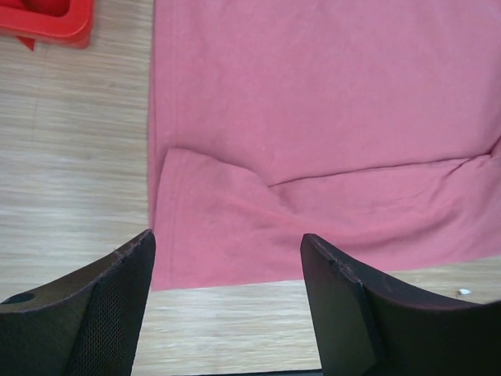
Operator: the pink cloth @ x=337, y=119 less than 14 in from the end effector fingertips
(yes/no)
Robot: yes
